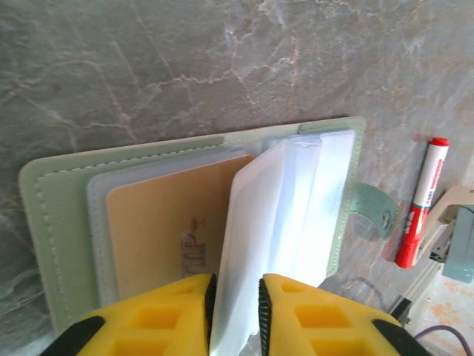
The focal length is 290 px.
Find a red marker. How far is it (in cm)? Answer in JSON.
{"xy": [407, 256], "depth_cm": 31.3}
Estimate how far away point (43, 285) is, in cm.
7.7
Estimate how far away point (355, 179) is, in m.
0.19
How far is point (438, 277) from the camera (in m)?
0.58
